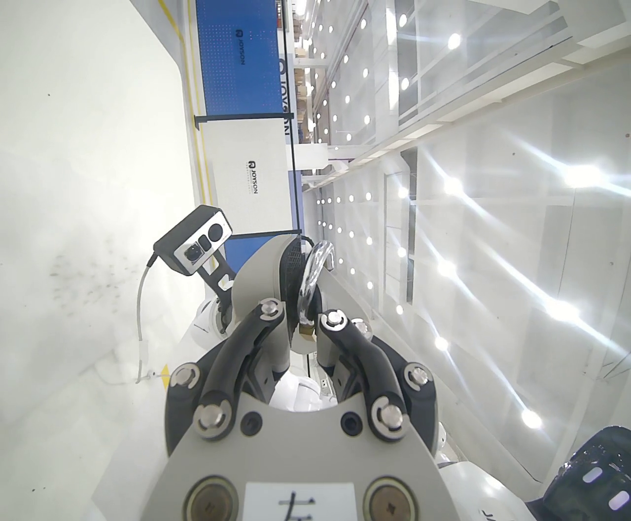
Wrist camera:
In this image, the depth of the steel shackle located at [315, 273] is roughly 0.11 m.
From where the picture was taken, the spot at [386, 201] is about 5.50 m away.
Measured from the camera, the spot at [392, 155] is 5.08 m away.
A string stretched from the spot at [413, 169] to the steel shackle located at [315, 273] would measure 5.43 m.
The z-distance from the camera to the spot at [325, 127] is 6.45 m.
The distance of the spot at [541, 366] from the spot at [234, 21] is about 5.78 m.
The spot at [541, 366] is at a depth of 3.09 m.
